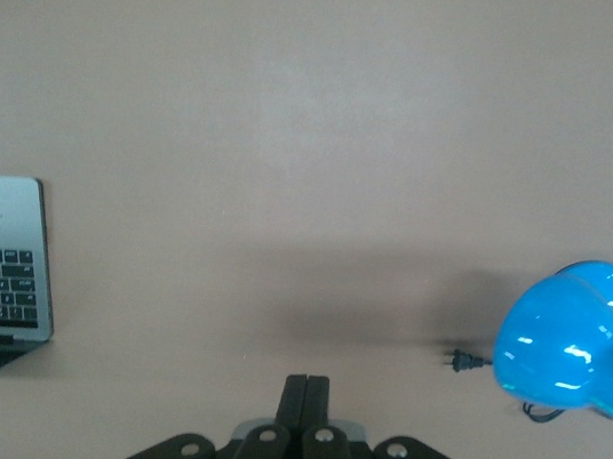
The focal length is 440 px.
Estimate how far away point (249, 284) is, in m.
0.569
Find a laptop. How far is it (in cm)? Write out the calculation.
Location: (9, 278)
Endpoints: (11, 177), (11, 360)
Apparent size = 360 − 177 = 183 px
Actual size ≈ 22.9 cm
Depth = focal length × actual size ÷ apparent size = 440 × 22.9 ÷ 183 = 55.1 cm
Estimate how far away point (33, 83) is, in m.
0.529
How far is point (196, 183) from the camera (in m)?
0.548
